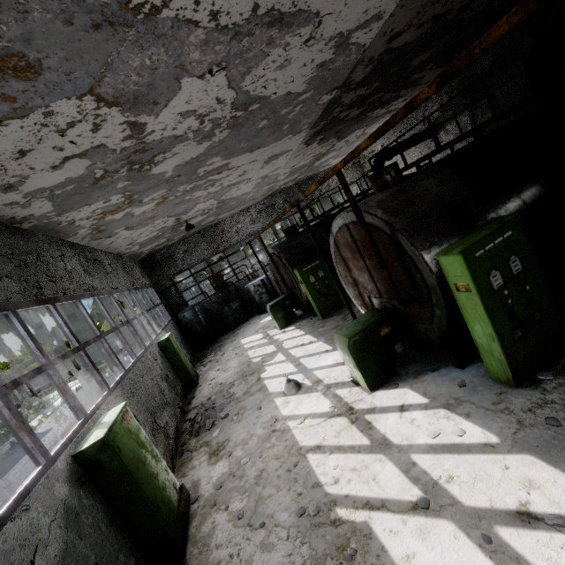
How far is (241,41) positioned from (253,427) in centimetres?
800

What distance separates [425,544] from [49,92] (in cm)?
720

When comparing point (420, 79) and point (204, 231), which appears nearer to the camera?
point (420, 79)

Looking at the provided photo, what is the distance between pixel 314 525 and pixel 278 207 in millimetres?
19005

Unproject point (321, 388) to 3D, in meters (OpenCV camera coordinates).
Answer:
(1.00, 2.72, 7.22)

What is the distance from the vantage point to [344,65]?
7.10 m

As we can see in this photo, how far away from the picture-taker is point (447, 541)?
10.5 ft

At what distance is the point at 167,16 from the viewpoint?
347 centimetres

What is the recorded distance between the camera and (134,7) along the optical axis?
10.4 ft

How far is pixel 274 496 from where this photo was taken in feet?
16.1

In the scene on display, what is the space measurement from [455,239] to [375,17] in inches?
191

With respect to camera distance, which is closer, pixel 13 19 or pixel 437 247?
pixel 13 19

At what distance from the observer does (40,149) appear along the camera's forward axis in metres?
4.50

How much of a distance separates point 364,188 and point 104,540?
23.6 metres

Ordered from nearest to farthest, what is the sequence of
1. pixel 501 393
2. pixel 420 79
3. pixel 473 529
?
pixel 473 529
pixel 501 393
pixel 420 79

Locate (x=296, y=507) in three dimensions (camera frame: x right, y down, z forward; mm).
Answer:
(219, 3604, 4531)

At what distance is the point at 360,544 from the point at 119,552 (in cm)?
349

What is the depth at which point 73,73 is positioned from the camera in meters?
3.56

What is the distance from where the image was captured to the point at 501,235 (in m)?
4.37

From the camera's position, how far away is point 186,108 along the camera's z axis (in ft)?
17.8

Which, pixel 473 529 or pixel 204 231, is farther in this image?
pixel 204 231

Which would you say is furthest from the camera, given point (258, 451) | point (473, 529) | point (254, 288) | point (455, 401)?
point (254, 288)

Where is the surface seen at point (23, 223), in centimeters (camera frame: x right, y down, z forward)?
(-590, -134, 643)
